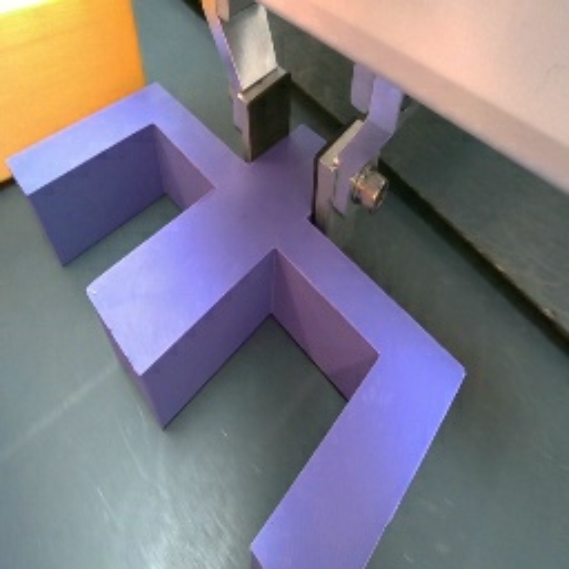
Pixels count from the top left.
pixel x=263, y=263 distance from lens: 121 mm.
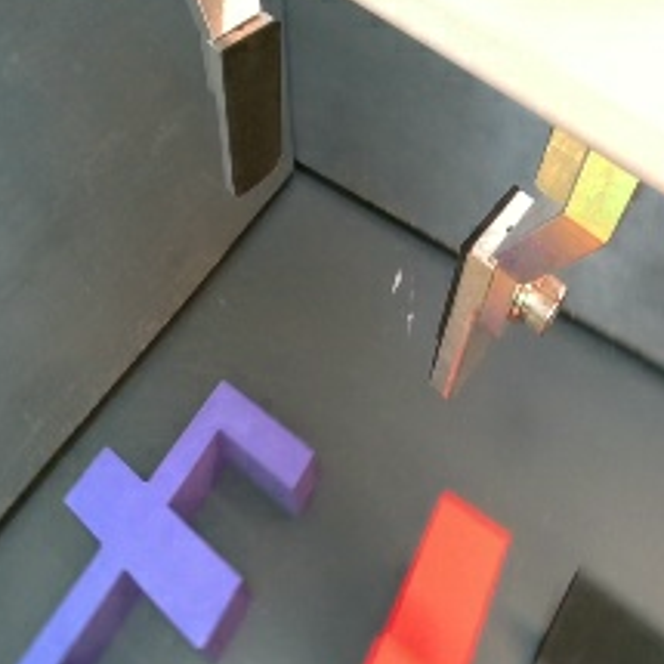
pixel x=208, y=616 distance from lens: 224 mm.
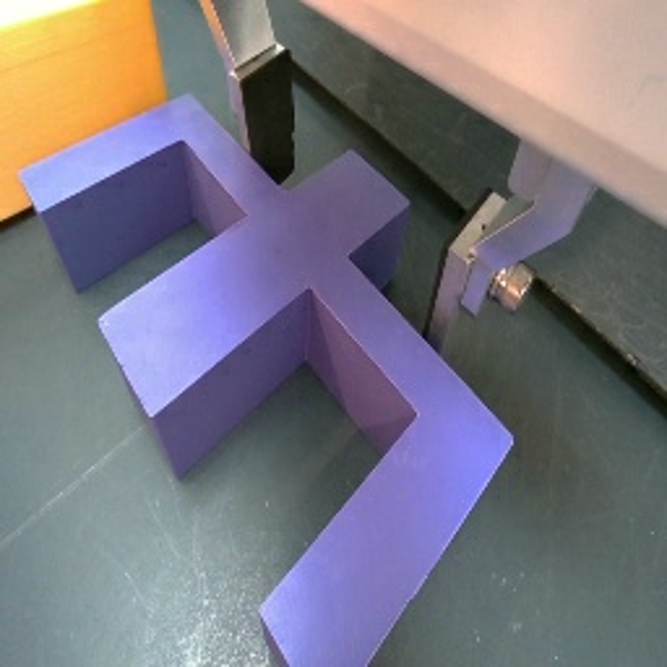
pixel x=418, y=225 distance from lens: 184 mm.
